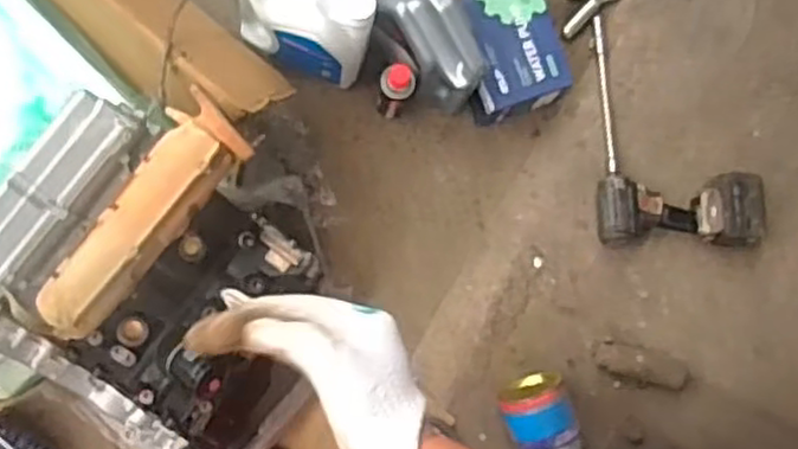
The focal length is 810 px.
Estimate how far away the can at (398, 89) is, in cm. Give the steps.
Edges: (396, 61), (396, 116)
Actual span across the view ≈ 9.7 cm
Span in the image = 116 − 61 = 55 px
Depth = focal length × actual span ÷ span in the image = 810 × 9.7 ÷ 55 = 142.9 cm
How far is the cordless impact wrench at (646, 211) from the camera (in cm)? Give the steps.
Edges: (595, 210), (766, 210)
Actual span across the view ≈ 30.0 cm
Span in the image = 766 − 595 = 171 px
Depth = focal length × actual span ÷ span in the image = 810 × 30.0 ÷ 171 = 142.1 cm
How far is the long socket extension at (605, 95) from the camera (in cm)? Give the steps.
Edges: (595, 16), (615, 174)
Actual span across the view ≈ 29.2 cm
Span in the image = √((615 − 595)² + (174 − 16)²) = 159 px
Depth = focal length × actual span ÷ span in the image = 810 × 29.2 ÷ 159 = 148.8 cm
